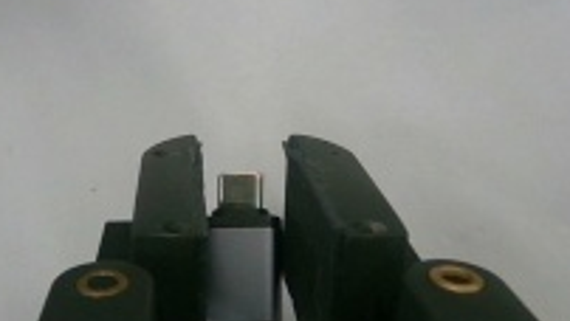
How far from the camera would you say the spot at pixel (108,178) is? 5.7 inches, roughly.
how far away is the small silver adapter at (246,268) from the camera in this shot Roughly 3.7 inches from the viewpoint.
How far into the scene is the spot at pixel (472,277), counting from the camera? That's 3.0 inches.
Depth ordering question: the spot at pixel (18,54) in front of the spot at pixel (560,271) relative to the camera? No
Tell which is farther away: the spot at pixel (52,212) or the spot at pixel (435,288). The spot at pixel (52,212), by depth.
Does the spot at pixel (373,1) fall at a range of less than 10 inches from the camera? Yes
